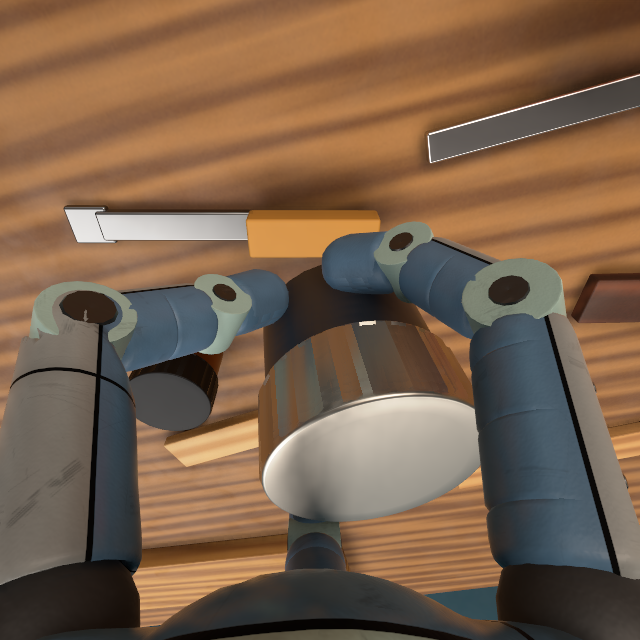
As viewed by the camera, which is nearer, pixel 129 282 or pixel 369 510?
pixel 369 510

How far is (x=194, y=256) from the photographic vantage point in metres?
0.292

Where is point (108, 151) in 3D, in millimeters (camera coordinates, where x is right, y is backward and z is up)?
(-140, -247, 112)

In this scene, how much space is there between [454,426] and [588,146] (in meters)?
0.258

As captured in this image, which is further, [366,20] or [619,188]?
[619,188]

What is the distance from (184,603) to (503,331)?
800 millimetres

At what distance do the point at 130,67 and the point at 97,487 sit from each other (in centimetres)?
25.5

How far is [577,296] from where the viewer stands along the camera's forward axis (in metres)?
0.321

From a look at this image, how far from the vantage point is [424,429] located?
0.092m

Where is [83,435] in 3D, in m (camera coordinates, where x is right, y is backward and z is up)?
(-0.035, -0.055, -0.017)

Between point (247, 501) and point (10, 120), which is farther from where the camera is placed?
point (247, 501)

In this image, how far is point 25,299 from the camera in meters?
0.312

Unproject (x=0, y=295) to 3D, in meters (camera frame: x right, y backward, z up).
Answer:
(-0.266, -0.310, 0.020)

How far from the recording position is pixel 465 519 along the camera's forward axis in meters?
0.545

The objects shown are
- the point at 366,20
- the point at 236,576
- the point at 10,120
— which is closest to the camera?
the point at 366,20

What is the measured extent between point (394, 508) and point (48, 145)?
0.294 metres

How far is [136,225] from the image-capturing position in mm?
268

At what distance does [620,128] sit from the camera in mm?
244

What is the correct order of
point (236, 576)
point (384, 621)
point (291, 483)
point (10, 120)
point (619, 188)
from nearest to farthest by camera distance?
point (384, 621)
point (291, 483)
point (10, 120)
point (619, 188)
point (236, 576)

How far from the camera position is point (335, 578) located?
0.101 feet

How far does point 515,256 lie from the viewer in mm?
297

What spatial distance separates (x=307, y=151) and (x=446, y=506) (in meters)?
0.499

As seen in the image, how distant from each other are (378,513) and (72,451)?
9.6cm
